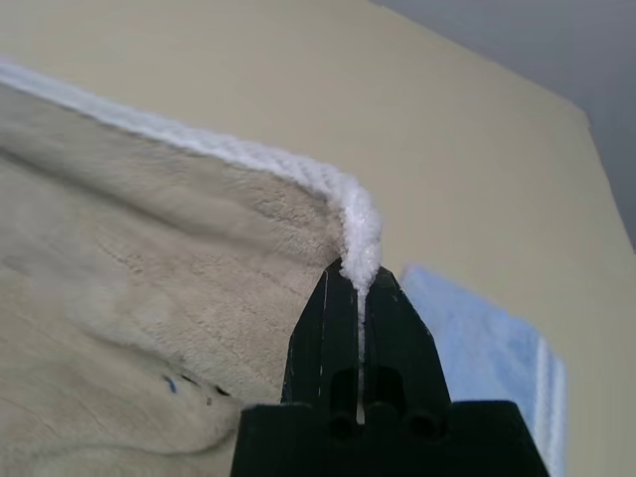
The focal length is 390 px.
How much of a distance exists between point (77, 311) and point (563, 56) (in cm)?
92.3

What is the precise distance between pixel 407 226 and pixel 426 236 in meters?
0.02

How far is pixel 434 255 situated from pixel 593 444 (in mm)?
179

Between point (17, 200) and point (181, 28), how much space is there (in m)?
0.36

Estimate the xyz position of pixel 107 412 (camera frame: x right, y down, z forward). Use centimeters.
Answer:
(-9.7, 8.3, 18.4)

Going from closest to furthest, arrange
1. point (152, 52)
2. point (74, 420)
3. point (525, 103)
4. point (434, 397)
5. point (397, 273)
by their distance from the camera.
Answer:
point (434, 397), point (74, 420), point (397, 273), point (152, 52), point (525, 103)

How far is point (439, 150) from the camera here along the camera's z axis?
1.603 feet

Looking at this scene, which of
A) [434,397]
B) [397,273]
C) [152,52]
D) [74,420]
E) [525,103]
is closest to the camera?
[434,397]

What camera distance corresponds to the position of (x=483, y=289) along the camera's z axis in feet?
1.14

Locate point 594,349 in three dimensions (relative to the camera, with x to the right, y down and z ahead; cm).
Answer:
(25.3, 9.9, 34.5)

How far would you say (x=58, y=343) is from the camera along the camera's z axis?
7.69 inches

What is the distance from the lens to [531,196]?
0.49 m

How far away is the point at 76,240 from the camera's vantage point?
21.4 cm

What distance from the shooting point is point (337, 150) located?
0.42 m

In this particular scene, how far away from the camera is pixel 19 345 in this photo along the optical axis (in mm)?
190

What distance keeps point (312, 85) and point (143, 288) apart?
37.3 centimetres

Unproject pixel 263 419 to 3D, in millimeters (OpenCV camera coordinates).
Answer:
(-8, 31, 66)

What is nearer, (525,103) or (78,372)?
(78,372)

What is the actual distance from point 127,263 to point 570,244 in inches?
18.19

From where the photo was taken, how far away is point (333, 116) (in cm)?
46.1

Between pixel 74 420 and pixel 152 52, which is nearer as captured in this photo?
pixel 74 420

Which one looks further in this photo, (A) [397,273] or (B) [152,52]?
(B) [152,52]

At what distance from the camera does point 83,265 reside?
211 mm
